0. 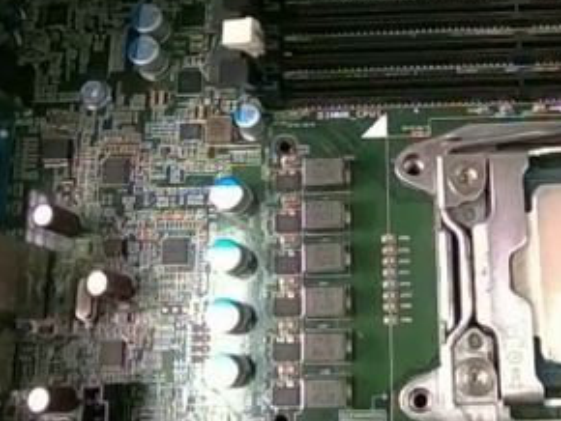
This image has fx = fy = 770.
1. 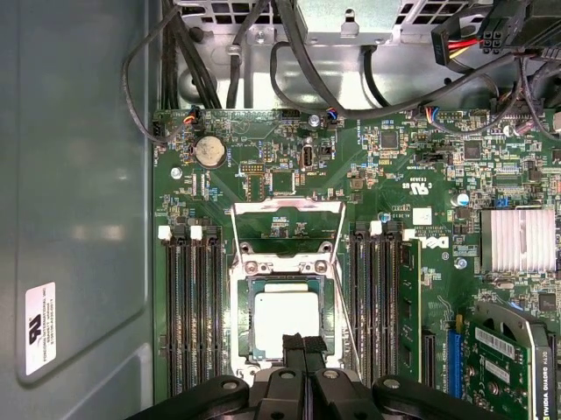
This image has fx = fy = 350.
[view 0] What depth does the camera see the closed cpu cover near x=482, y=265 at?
17.4 centimeters
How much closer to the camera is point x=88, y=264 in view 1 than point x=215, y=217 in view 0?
3.3 centimeters
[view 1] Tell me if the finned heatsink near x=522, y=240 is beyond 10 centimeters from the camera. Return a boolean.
true
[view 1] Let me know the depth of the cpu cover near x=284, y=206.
23.6 centimeters
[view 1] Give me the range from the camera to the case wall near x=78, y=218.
15.2 centimeters
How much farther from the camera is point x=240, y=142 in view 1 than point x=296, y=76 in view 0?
4.3 centimeters
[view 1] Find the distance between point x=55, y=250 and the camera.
13.6 centimeters
